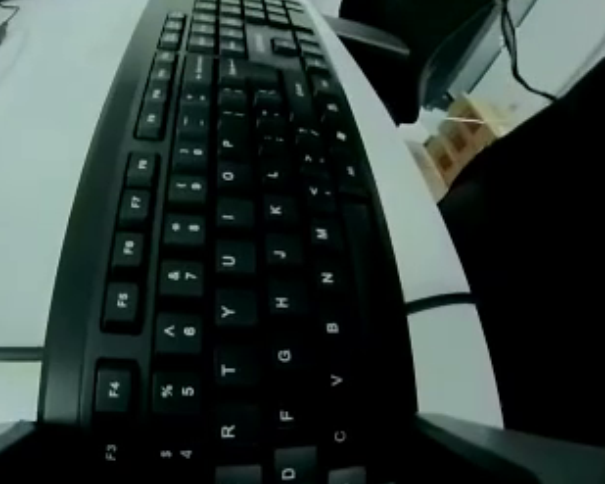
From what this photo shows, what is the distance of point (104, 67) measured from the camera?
17.8cm

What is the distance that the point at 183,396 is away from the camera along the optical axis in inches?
3.30

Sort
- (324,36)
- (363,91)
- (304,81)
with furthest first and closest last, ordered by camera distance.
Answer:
(324,36) > (363,91) > (304,81)

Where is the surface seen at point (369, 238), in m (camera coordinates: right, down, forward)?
(0.030, -0.002, 0.138)

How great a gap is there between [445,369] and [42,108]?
0.291m

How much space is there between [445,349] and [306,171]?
118mm

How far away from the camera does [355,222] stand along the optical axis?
0.453 feet

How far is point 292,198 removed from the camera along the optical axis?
13.0 cm

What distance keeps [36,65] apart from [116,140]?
16.2 cm

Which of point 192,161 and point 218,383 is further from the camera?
point 192,161

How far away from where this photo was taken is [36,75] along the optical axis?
0.507 feet

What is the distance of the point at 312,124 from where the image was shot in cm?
15.5

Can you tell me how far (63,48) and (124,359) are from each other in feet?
0.883

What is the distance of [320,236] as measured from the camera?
0.127 metres

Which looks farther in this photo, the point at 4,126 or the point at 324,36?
the point at 324,36

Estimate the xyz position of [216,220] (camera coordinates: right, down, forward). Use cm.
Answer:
(-3.3, -0.9, 11.3)

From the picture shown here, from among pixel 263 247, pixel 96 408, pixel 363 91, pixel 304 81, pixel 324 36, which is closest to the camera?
pixel 96 408

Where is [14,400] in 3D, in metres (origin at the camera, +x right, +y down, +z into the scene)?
(-0.111, 0.062, 0.070)

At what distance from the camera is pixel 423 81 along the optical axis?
69.0 cm

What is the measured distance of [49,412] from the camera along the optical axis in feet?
0.214

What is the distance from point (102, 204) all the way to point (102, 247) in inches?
0.77

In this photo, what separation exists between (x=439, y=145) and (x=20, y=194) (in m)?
2.007
